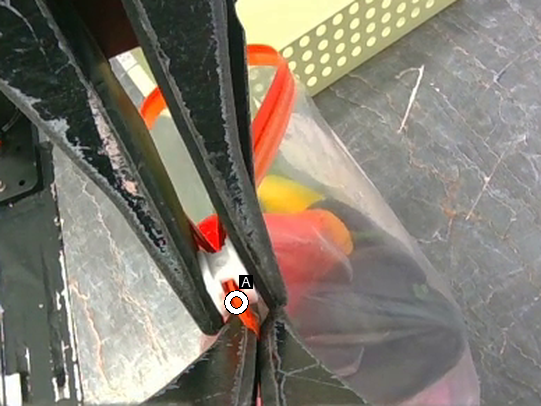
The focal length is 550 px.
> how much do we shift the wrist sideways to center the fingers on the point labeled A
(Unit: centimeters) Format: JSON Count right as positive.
{"right_cm": -0.4}
